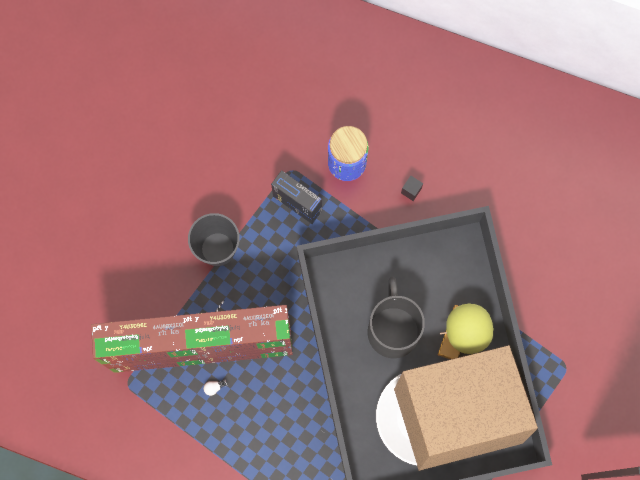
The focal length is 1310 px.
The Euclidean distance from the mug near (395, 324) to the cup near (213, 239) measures 0.32 metres.
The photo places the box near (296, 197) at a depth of 2.00 metres.
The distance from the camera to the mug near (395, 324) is 2.03 metres.
